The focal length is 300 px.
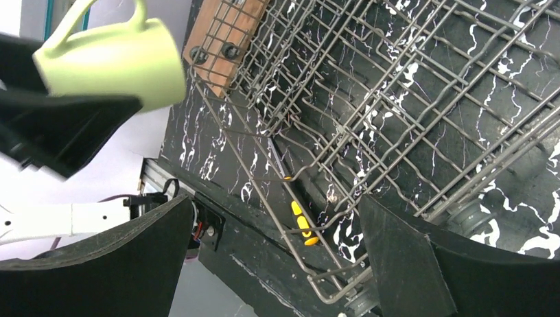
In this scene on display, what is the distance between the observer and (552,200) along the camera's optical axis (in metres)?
0.244

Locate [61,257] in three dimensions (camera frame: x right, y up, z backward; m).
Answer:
(-0.052, -0.024, -0.070)

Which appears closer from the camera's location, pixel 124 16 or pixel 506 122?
pixel 506 122

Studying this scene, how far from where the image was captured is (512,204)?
26.2 centimetres

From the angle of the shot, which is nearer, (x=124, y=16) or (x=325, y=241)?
(x=325, y=241)

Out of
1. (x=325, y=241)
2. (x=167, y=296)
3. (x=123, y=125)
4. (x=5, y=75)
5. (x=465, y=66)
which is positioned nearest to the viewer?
(x=167, y=296)

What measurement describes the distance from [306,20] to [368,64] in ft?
0.470

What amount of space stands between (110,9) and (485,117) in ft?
2.591

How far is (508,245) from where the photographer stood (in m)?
0.261

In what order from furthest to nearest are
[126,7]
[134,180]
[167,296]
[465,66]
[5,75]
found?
[134,180] > [126,7] > [465,66] > [5,75] > [167,296]

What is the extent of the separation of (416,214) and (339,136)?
13.8 centimetres

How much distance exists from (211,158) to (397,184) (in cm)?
39.7

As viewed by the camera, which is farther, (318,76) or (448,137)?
(318,76)

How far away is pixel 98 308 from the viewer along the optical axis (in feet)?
0.229

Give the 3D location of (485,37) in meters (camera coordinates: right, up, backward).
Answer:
(0.202, 0.119, -0.289)

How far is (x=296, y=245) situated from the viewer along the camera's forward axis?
444mm

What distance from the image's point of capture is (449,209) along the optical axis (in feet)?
0.725

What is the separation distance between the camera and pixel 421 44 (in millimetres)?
333

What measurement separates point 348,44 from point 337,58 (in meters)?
0.048

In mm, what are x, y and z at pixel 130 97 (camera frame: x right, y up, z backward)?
(-126, 51, -249)

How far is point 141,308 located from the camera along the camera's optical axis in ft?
0.301

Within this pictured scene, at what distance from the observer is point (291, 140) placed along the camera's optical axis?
45.7 cm

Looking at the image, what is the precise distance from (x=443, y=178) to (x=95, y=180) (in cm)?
80.6
